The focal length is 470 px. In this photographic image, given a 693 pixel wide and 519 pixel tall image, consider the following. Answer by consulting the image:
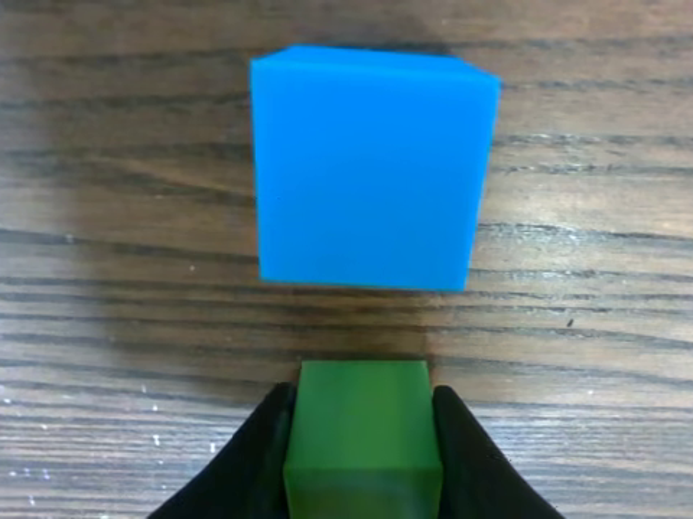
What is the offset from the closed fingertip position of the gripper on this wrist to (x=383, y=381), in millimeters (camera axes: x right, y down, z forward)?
(2, -8, -7)

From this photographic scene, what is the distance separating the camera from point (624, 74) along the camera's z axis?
72mm

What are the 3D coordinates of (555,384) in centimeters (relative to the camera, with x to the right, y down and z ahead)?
(4.5, 2.7, 10.0)

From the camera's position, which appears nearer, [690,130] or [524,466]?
[690,130]

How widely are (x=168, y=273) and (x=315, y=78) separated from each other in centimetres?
5.5

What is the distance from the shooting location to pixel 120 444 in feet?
0.364

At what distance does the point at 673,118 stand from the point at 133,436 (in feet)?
0.410

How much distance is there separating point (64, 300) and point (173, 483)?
54 mm

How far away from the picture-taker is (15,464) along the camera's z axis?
4.51 inches

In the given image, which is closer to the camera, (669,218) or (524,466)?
(669,218)

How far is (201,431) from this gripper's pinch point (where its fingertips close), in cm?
4.0

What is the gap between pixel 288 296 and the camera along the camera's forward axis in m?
0.092

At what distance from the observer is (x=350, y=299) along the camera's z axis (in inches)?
3.61

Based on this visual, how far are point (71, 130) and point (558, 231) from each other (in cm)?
8.5

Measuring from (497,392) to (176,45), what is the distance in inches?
3.52

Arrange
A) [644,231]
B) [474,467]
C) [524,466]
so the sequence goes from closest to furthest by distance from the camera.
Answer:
1. [474,467]
2. [644,231]
3. [524,466]

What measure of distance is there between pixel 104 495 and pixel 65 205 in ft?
0.251

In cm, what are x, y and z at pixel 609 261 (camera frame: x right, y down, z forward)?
(4.9, 0.0, 8.6)

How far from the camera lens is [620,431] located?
0.346ft

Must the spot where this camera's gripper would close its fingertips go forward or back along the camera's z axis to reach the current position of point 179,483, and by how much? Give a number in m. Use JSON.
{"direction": "forward", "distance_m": 0.018}

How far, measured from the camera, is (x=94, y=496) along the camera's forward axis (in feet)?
0.391

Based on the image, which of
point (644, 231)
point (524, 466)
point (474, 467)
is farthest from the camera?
point (524, 466)

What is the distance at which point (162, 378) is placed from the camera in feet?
0.333

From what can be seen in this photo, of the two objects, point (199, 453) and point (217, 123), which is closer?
point (217, 123)

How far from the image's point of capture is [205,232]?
0.086 metres

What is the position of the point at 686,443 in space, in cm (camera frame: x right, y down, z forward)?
(8.0, 4.4, 10.7)

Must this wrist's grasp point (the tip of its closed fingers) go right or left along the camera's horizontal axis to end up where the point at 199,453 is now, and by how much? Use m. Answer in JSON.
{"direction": "left", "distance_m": 0.039}
